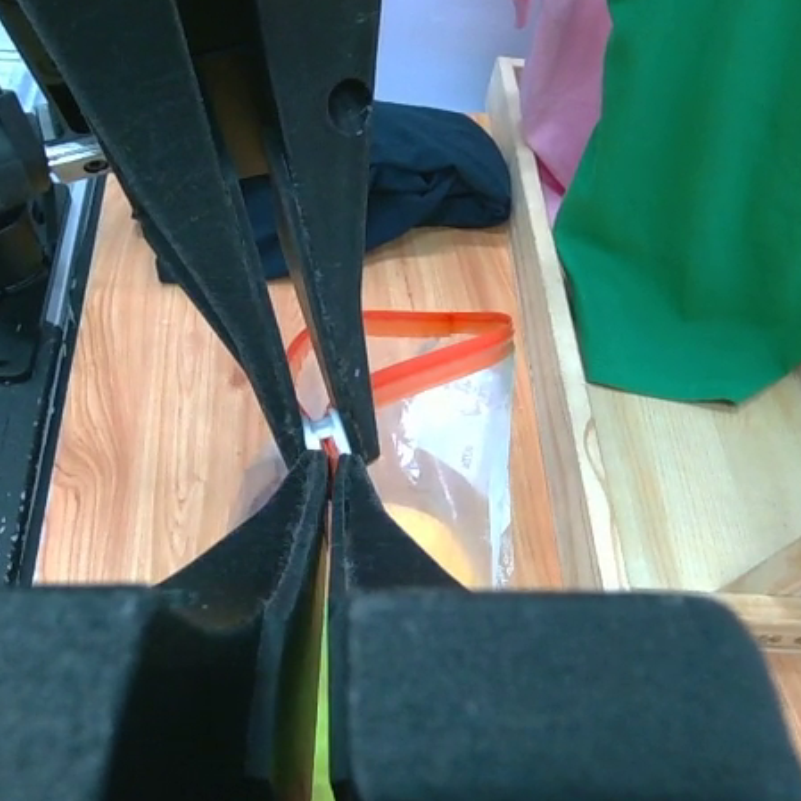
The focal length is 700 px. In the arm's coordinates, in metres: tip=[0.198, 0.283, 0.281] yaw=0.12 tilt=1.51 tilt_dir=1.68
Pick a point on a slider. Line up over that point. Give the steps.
Slider: at (325, 434)
Going straight down, the gripper lands at: (268, 722)
Offset right in the picture ~ -0.002 m
Offset up in the picture ~ 0.008 m
Picture right, in the arm's axes = (cos(yaw), sin(yaw)) = (cos(0.12), sin(0.12)) = (0.993, 0.120)
Picture up, in the arm's axes = (-sin(yaw), cos(yaw)) = (-0.120, 0.993)
Move = offset right * picture right + offset up * picture up = -0.002 * (0.993, 0.120) + 0.008 * (-0.120, 0.993) = (-0.003, 0.008) m
New position = tip + move = (0.198, 0.283) + (-0.003, 0.008) = (0.195, 0.291) m
Distance to move = sqrt((-0.003)**2 + 0.008**2) = 0.009 m
Lined up before the move (within 0.02 m)? 0.009 < 0.02, so yes
